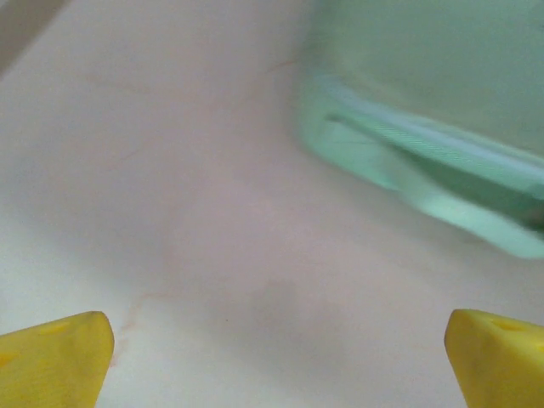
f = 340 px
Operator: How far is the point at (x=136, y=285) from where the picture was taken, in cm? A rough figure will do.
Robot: 22 centimetres.
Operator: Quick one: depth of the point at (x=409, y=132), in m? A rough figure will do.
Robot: 0.16 metres.
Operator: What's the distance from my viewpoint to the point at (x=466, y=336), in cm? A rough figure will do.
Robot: 8 centimetres.
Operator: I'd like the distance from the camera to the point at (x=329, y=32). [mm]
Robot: 164 millimetres.
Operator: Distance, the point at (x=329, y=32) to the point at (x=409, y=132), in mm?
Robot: 63 millimetres.
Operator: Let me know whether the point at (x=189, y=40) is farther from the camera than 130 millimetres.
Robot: Yes.
